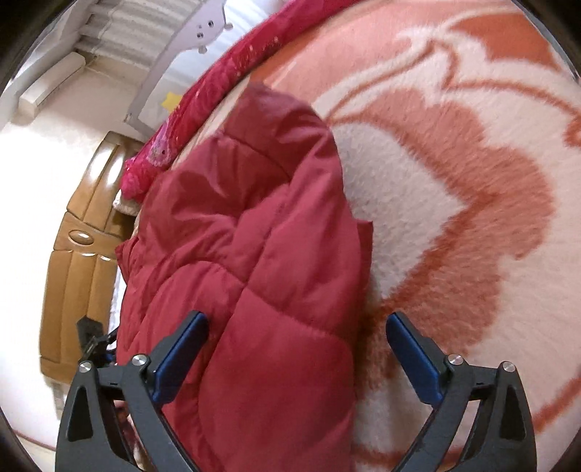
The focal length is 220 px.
**Question:** For the crimson bedding roll at (203, 105) and the spot at pixel (321, 351), whose distance to the camera is larger?
**Answer:** crimson bedding roll at (203, 105)

**Question:** How far into the scene is the spot at pixel (277, 134), counting from the camera, in cm? Digits only.
**Answer:** 13.4

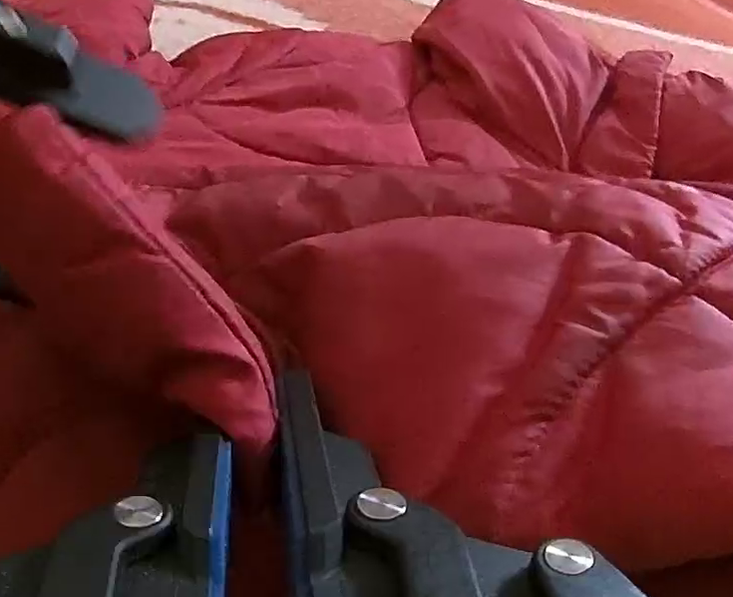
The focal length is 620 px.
**Question:** For the spot at pixel (133, 322) and the red quilted jacket at (535, 266), whose distance to the camera is larger?
**Answer:** red quilted jacket at (535, 266)

**Question:** How far into the scene is the spot at pixel (423, 32), counting from the camera, in cm? Digits only.
**Answer:** 33.9

